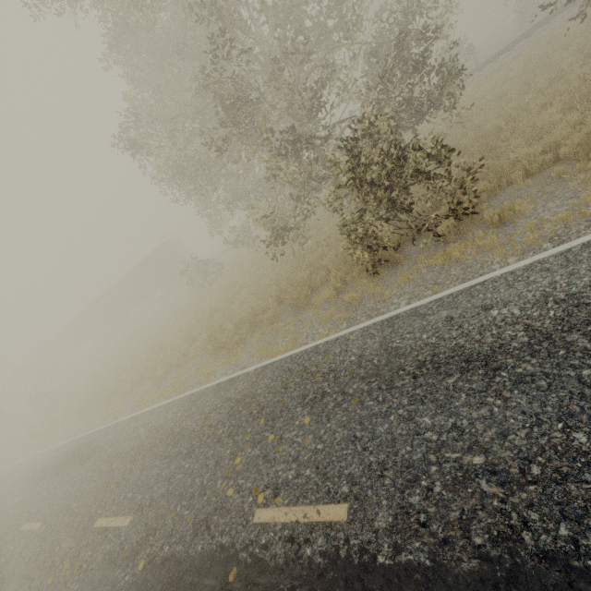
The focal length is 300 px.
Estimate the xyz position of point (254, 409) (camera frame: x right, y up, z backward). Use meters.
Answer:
(-0.88, -2.45, -6.35)

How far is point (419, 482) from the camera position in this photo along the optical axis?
3.24 metres

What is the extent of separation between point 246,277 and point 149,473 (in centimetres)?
1209

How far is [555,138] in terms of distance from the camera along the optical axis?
729 cm

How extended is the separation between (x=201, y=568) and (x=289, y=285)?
8.22 metres

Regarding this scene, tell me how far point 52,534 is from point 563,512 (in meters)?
10.8

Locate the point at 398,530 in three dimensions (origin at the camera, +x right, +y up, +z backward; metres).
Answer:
(1.05, -2.40, -3.02)

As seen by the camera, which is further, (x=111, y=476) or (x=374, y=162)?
(x=111, y=476)

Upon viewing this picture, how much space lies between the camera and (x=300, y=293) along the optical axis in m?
9.32

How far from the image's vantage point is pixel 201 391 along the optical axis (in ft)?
29.3

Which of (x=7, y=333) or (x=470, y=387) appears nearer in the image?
(x=470, y=387)

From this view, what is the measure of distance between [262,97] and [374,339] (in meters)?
9.02

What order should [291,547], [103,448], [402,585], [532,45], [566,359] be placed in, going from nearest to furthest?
[402,585] < [566,359] < [291,547] < [103,448] < [532,45]

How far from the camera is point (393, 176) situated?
632cm

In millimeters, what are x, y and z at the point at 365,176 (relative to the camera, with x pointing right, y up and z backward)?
(1452, 2472, -6156)

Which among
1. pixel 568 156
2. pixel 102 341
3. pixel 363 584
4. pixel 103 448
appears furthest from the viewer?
pixel 102 341

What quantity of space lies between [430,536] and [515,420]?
1.46 meters

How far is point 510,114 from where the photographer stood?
10.4 metres

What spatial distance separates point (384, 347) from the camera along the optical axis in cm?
535

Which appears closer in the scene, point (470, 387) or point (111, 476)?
point (470, 387)

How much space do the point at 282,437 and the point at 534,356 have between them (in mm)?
3880

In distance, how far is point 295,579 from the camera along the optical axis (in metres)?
3.26

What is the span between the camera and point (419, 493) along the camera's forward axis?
3.15 meters
